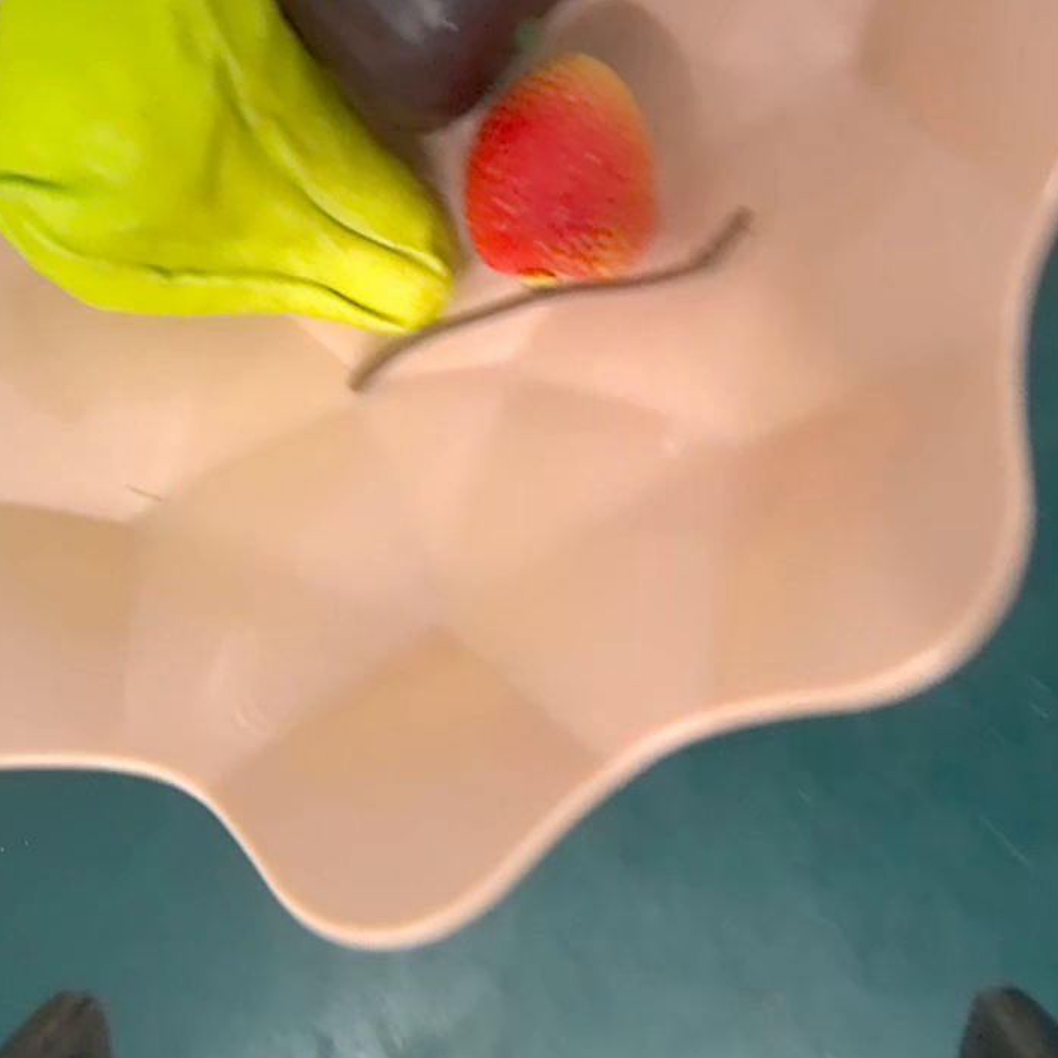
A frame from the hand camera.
Question: Is the 20 mm finger gap wide enough to fit the red strawberry at (562,168)? Write 1 for yes and 0 for no.
Answer: 0

Question: I need the image direction: is the peach scalloped dish at (509,633) up or down from the red strawberry at (562,168) in this shot?
Answer: down

